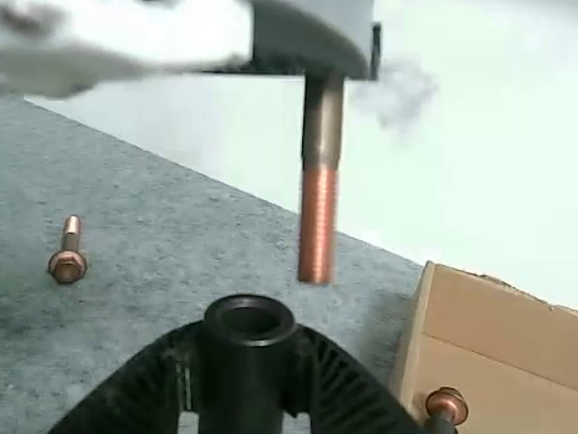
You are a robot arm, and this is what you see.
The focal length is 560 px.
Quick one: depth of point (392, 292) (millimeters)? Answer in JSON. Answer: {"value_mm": 401}
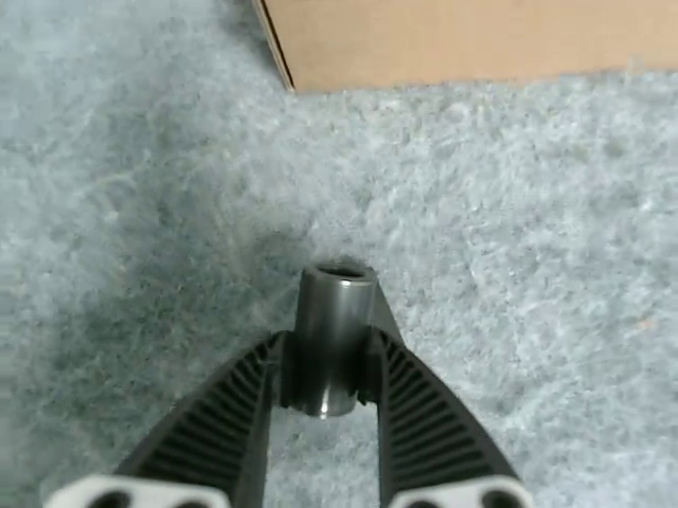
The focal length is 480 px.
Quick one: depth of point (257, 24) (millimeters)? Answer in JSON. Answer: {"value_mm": 188}
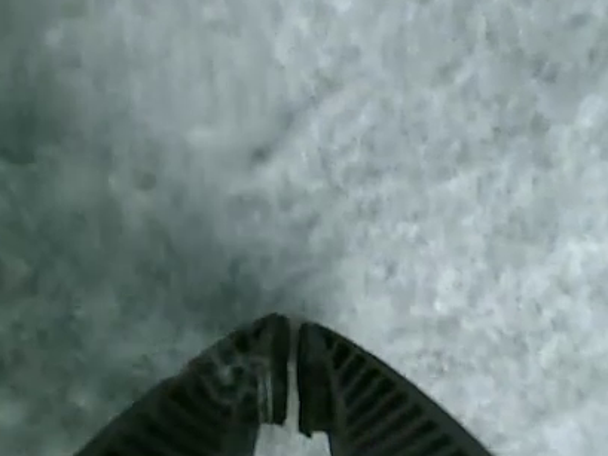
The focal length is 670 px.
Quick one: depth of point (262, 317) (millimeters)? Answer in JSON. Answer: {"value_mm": 124}
